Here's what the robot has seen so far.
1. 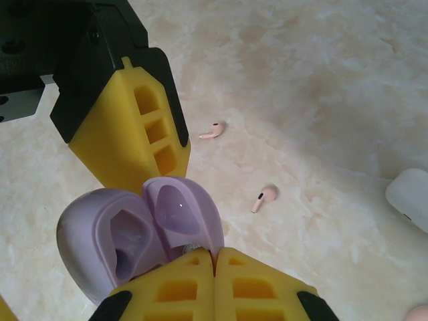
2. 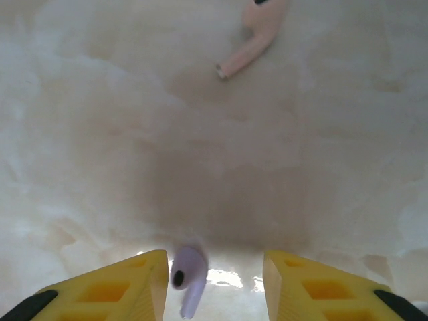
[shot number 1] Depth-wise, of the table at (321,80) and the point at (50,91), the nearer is the table at (321,80).
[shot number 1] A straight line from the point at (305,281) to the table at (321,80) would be 234 mm long.
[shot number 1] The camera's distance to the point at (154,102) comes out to 98 mm.
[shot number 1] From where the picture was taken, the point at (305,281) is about 253 mm away.
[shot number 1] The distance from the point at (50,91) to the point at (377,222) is 508 mm.
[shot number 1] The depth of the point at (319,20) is 360 mm.
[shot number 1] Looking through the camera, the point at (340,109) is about 306 mm away.
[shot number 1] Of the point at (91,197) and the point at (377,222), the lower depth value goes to the point at (91,197).
